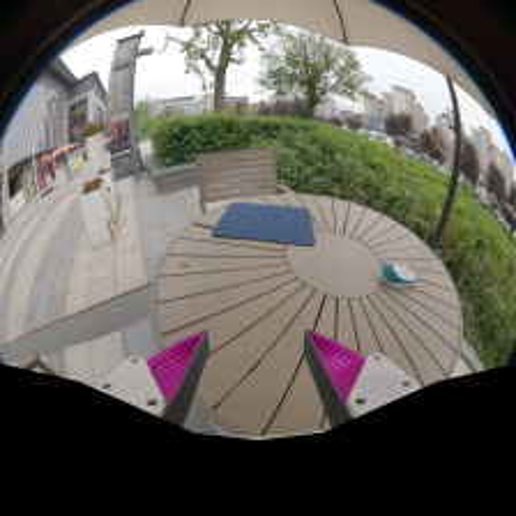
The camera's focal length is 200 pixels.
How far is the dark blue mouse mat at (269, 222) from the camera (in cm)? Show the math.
Physical size ≈ 25.8 cm
Edges: (221, 218), (313, 227)
Apparent size = sqrt((313 - 221)^2 + (227 - 218)^2) = 92 px
Distance = focal length * physical size / apparent size = 200 * 25.8 / 92 = 56.1 cm
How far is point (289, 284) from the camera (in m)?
0.375
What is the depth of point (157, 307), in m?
0.319
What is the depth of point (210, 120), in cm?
270.7
